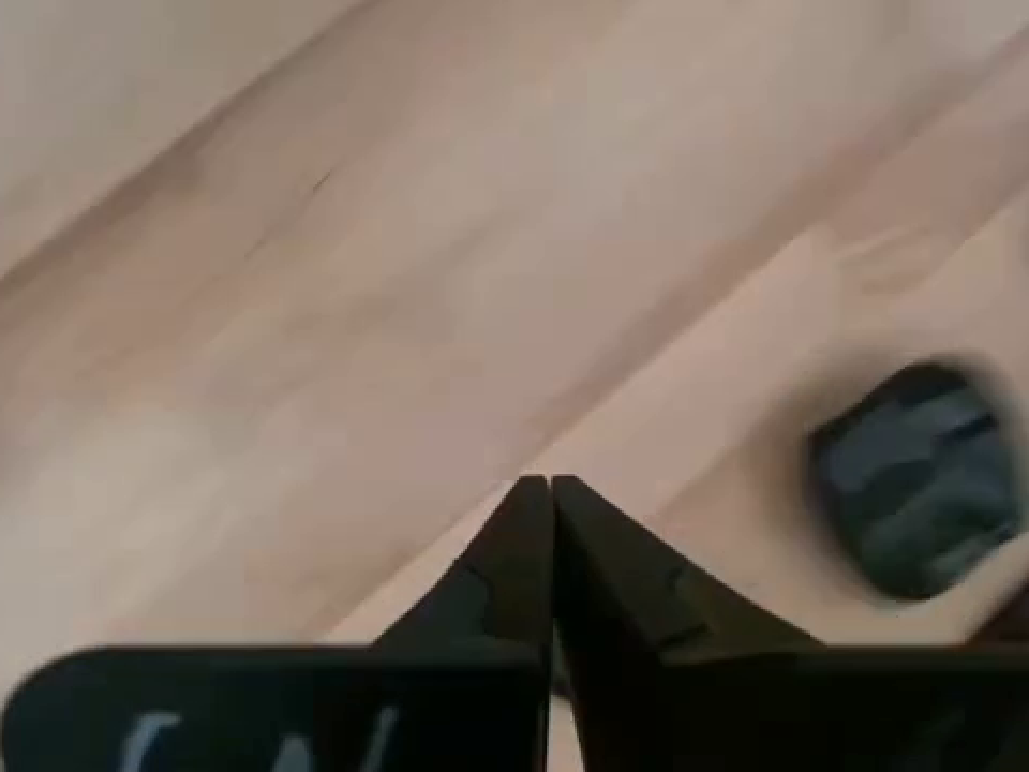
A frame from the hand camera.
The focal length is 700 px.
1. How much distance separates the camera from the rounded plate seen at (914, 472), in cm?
Roughly 23.8 cm from the viewpoint.
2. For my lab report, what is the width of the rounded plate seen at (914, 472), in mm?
It measures about 73 mm.
